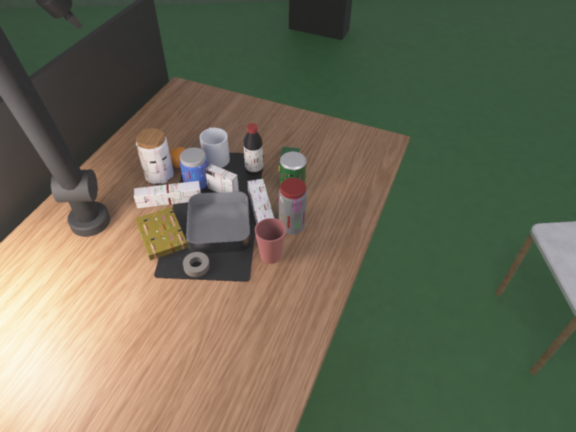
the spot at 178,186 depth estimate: 1.38 metres
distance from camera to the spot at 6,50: 0.87 metres
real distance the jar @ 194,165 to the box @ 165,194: 0.11 metres
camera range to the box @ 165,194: 1.36 metres
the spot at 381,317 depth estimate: 2.19 metres
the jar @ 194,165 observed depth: 1.36 metres
